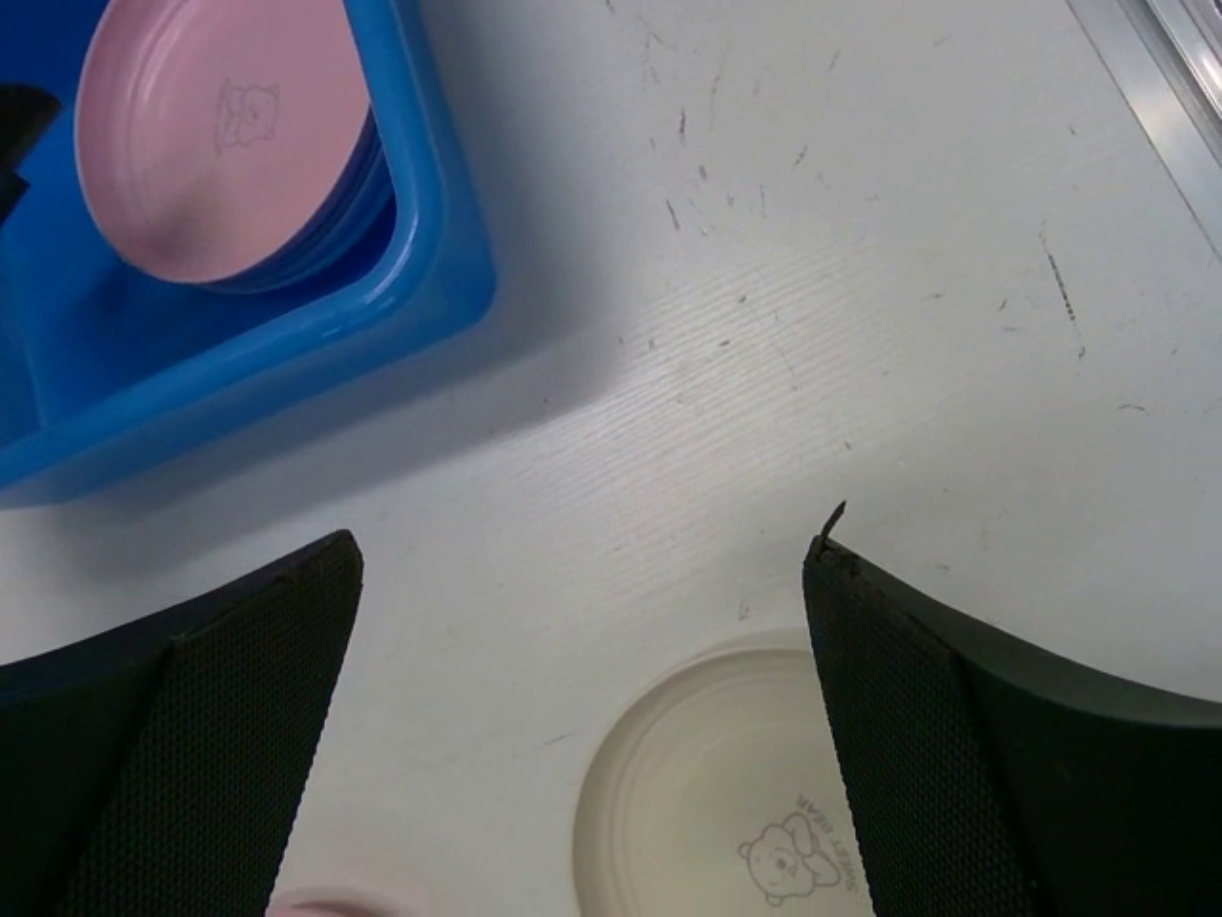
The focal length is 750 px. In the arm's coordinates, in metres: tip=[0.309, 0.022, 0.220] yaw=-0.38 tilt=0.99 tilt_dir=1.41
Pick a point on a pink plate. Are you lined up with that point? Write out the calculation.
Pink plate: at (222, 109)
Spot straight below the gripper: (742, 536)
Gap right in the image ≈ -0.282 m
Gap up in the image ≈ 0.235 m
Image right, in the arm's axes = (cos(yaw), sin(yaw)) = (cos(-0.38), sin(-0.38)) = (0.929, -0.371)
Image up, in the arm's axes = (-sin(yaw), cos(yaw)) = (0.371, 0.929)
Move = gap right * image right + gap up * image up = -0.282 * (0.929, -0.371) + 0.235 * (0.371, 0.929) = (-0.175, 0.323) m
New position = tip + move = (0.309, 0.022) + (-0.175, 0.323) = (0.134, 0.345) m
Length of the move = sqrt((-0.175)^2 + 0.323^2) = 0.367 m
Lined up (within 0.02 m)? 0.367 >= 0.02, so no
